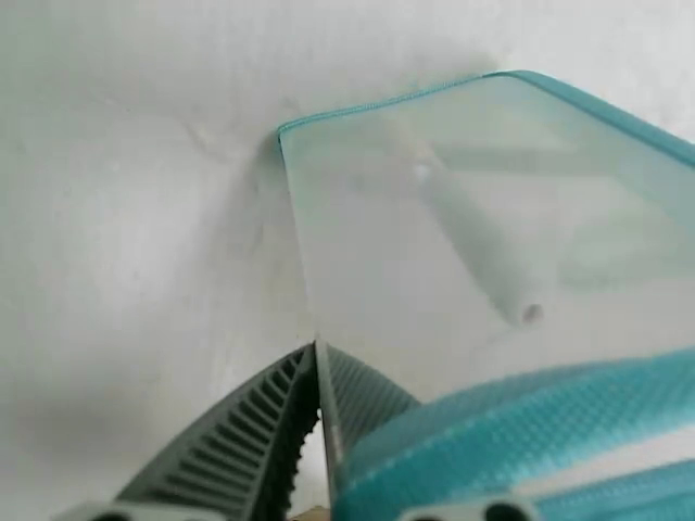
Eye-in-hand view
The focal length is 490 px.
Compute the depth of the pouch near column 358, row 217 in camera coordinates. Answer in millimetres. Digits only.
216
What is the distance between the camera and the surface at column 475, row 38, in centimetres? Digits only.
23.3
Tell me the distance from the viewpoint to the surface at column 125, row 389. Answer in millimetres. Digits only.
273
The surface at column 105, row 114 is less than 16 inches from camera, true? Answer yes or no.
Yes.
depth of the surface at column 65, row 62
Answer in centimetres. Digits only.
23.8
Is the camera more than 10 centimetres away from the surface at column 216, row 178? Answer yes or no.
Yes.
